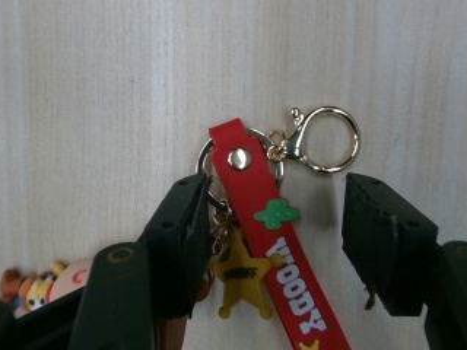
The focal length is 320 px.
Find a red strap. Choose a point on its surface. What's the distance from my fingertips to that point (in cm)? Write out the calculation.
Where the fingertips would meet: pixel (279, 196), depth ≈ 11.4 cm
Red strap: pixel (298, 298), depth ≈ 10.4 cm
Ahead = object depth - fingertip depth = 10.4 - 11.4 = -1.0 cm
Right of the fingertips ≈ 0.6 cm
Down from the fingertips ≈ 3.3 cm
Distance = sqrt(ahead^2 + right^2 + down^2) = sqrt((-1.0)^2 + 0.6^2 + 3.3^2) = 3.5 cm
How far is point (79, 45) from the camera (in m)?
0.11
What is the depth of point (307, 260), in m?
0.11
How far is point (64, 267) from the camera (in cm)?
11.3
